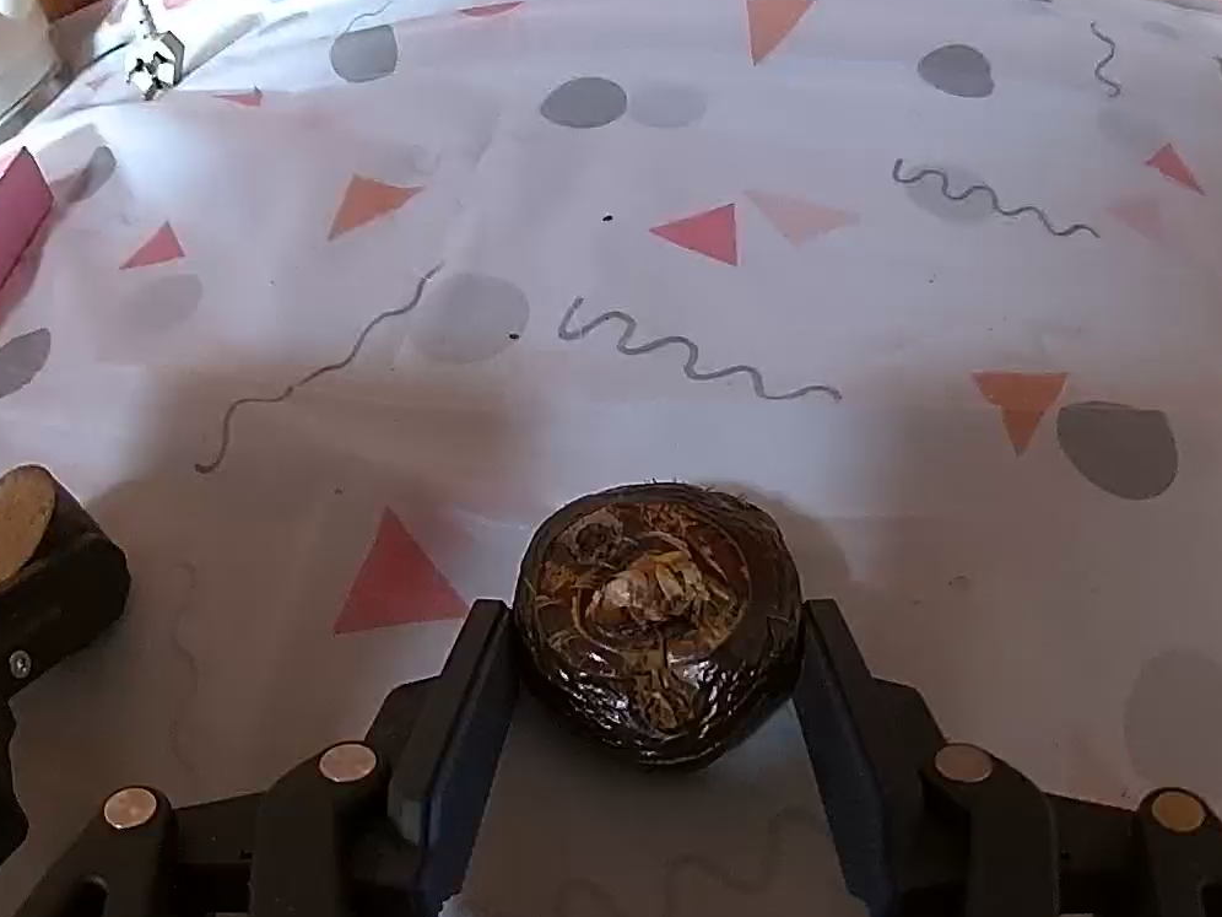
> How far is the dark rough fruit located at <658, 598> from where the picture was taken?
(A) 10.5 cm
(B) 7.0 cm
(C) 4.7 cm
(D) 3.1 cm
A
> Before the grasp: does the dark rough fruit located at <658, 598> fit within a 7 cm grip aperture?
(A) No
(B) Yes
B
